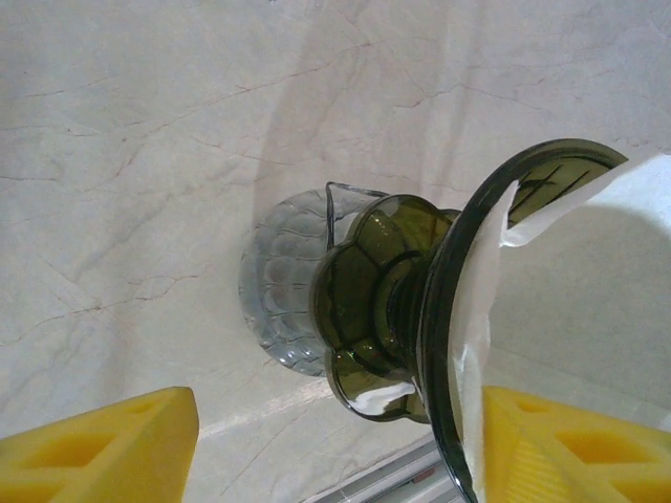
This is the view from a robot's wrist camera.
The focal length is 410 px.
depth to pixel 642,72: 42 centimeters
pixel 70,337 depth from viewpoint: 20 centimeters
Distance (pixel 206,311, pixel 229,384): 4 centimeters
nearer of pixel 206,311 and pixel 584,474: pixel 584,474
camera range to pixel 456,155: 31 centimeters
